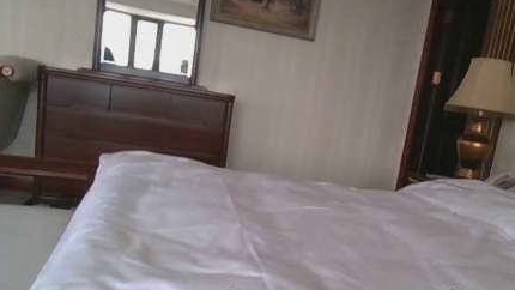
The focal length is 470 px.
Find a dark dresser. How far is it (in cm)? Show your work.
Location: (95, 113)
Opposite edges: (38, 111), (229, 130)
Span in pixels = √((229 − 38)² + (130 − 111)²) = 192 px
Actual span ≈ 114.7 cm
Distance from the camera = focal length × actual span ÷ span in pixels = 470 × 114.7 ÷ 192 = 280.8 cm
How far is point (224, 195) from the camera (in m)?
1.226
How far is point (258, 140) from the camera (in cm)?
375.7
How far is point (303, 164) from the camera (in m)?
3.915
